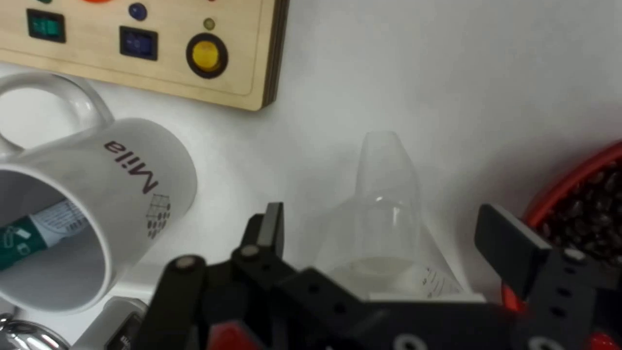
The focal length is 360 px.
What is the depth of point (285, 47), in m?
0.23
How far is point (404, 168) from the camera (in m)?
0.24
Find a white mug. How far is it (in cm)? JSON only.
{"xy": [117, 166], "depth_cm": 19.9}
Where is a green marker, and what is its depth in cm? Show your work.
Position in the image: (35, 232)
Opposite edges: (29, 215), (45, 248)
Apparent span = √((45 - 29)² + (248 - 215)²) = 37 px
Real span ≈ 2.1 cm
Depth = focal length · real span / apparent span = 360 · 2.1 / 37 = 20.4 cm
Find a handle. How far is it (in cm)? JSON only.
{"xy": [85, 101], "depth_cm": 23.8}
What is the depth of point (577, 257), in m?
0.12
